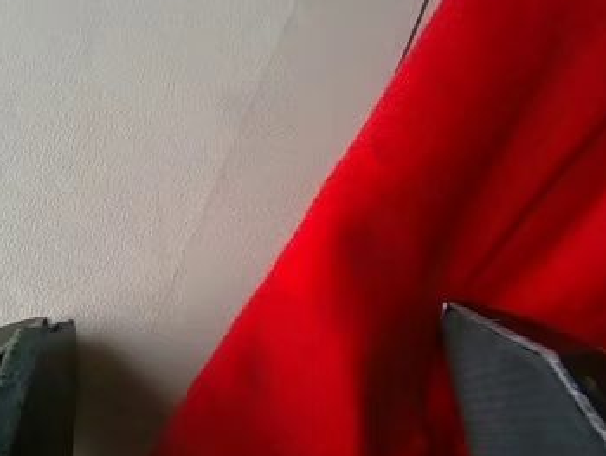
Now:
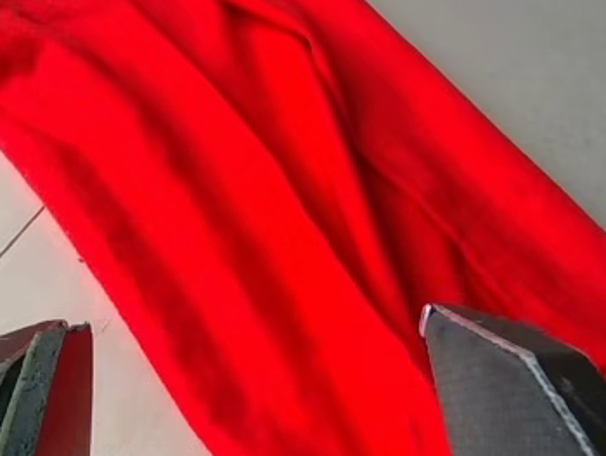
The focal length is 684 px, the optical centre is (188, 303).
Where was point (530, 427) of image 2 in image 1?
on the gripper
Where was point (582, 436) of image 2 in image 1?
on the gripper
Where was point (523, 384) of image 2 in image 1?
on the gripper
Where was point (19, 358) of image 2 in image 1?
on the gripper
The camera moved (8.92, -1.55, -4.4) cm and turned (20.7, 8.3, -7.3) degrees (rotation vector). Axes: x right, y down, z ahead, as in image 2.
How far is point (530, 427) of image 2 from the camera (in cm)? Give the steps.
Same point in image 1: it moves with the camera, so can't triangulate
Estimated depth ~ 7.1 cm
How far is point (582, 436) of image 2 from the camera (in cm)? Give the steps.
Same point in image 1: it moves with the camera, so can't triangulate
Estimated depth ~ 6.4 cm
